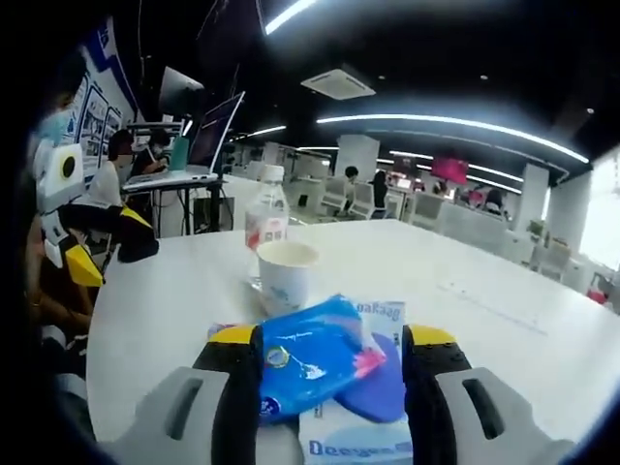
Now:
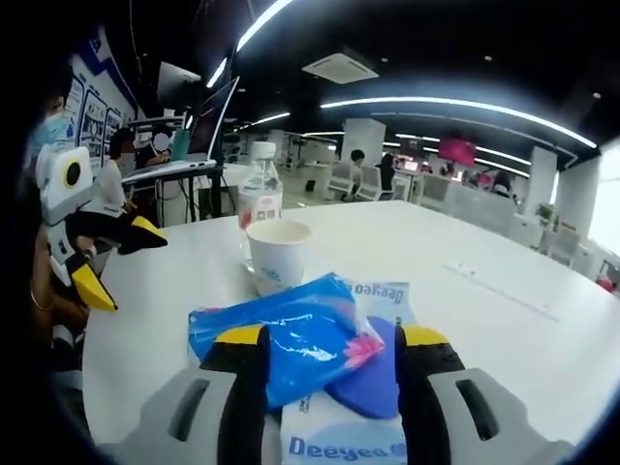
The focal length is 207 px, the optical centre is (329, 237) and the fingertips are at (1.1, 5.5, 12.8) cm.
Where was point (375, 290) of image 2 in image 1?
[374, 308]
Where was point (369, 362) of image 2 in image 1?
[374, 372]
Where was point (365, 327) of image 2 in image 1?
[370, 342]
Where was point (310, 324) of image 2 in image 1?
[320, 340]
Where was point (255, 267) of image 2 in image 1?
[263, 286]
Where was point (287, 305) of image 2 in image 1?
[298, 324]
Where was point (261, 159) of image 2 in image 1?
[269, 181]
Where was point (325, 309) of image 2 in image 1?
[334, 327]
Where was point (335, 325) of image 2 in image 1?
[343, 341]
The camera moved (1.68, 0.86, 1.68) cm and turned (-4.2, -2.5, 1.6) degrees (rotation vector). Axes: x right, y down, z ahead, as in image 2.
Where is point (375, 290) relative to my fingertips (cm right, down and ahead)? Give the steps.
Match in image 1: (374, 308)
Lens distortion: small
With the camera's turn undone = (374, 308) rotated by (4.2, 2.5, -1.6) degrees = (384, 291)
Parallax in x = 384 − 375 = 9 px, too small to triangulate
Depth ≈ 23.2 cm
Right of the camera ≈ 5.3 cm
Down from the camera ≈ 6.2 cm
From the fingertips = (right, down, depth) − fingertips = (5.3, 6.2, 23.2) − (1.1, 5.5, 12.8) = (4.2, 0.7, 10.4) cm
If I closed now, would that point be between the fingertips? no
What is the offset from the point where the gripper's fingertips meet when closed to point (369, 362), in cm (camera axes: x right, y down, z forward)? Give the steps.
Match in image 1: (374, 372)
Lens distortion: too large to triangulate
Depth ≈ 14.4 cm
Right of the camera ≈ 3.2 cm
Down from the camera ≈ 10.3 cm
From the fingertips = (right, down, depth) − fingertips = (3.2, 10.3, 14.4) − (1.1, 5.5, 12.8) = (2.1, 4.8, 1.6) cm
If I closed now, would that point be between the fingertips? no
